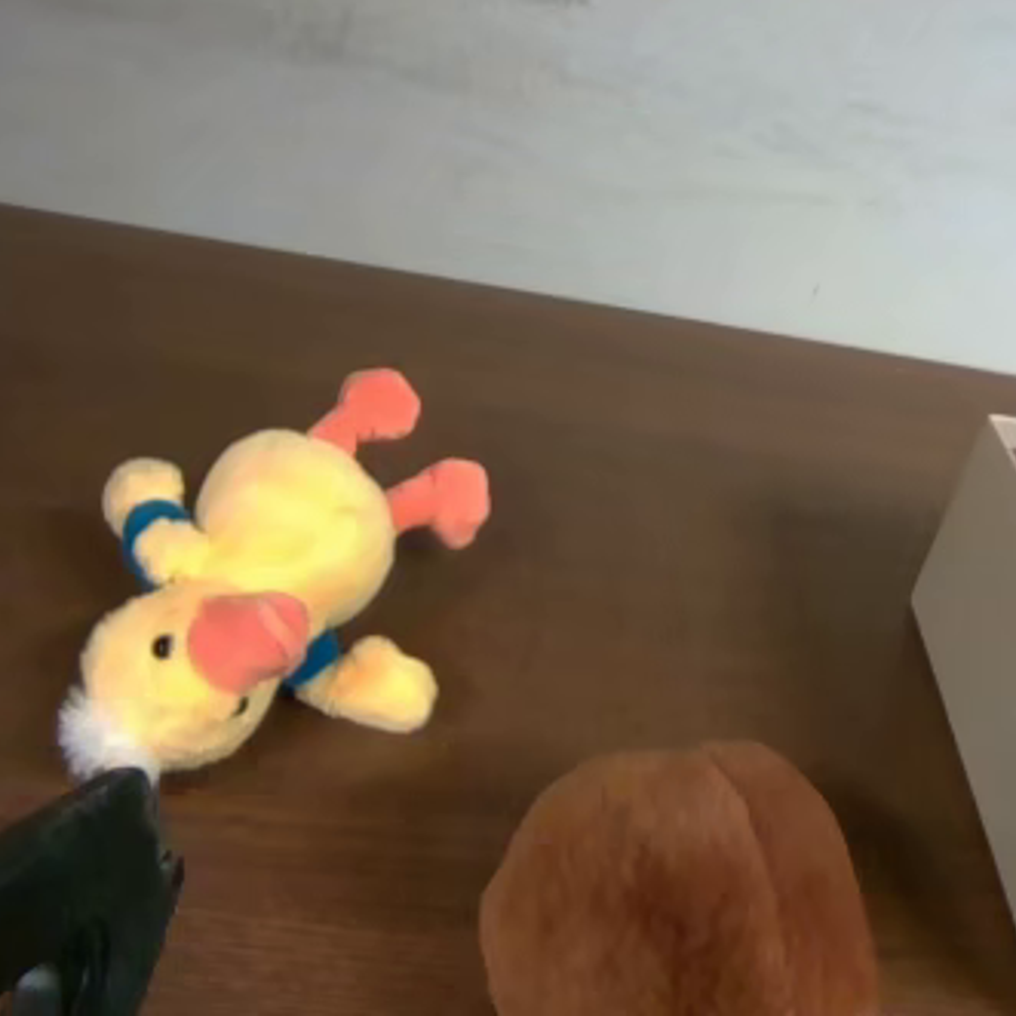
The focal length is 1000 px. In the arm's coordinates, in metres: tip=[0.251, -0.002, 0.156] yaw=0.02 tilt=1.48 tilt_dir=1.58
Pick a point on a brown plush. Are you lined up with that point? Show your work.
Brown plush: pixel (673, 897)
Spot straight below the gripper: below the picture
Error right in the picture: about 0.021 m
Error up in the picture: about 0.055 m
Picture right, in the arm's axes = (cos(yaw), sin(yaw)) = (cos(0.02), sin(0.02)) = (1.000, 0.020)
Picture up, in the arm's axes = (-sin(yaw), cos(yaw)) = (-0.020, 1.000)
Move = error right * picture right + error up * picture up = 0.021 * (1.000, 0.020) + 0.055 * (-0.020, 1.000) = (0.020, 0.055) m
Target = tip + move = (0.251, -0.002) + (0.020, 0.055) = (0.271, 0.053) m
Length of the move = sqrt(0.020^2 + 0.055^2) = 0.059 m
Lined up (within 0.02 m)? 0.059 >= 0.02, so no
